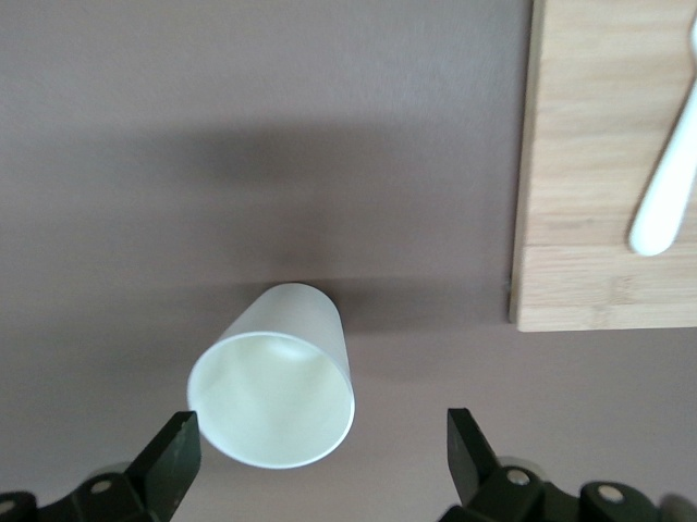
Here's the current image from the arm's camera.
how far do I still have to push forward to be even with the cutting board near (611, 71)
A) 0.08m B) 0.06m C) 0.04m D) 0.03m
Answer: B)
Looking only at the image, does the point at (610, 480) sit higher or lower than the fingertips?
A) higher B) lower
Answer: B)
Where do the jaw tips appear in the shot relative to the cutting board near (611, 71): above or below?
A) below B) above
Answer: A)
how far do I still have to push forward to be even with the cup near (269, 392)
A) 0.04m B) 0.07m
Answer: B)
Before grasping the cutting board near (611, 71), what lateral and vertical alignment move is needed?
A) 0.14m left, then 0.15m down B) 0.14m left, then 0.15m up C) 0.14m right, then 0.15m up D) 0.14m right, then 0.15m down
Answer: C)
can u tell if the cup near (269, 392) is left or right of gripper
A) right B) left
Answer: B)
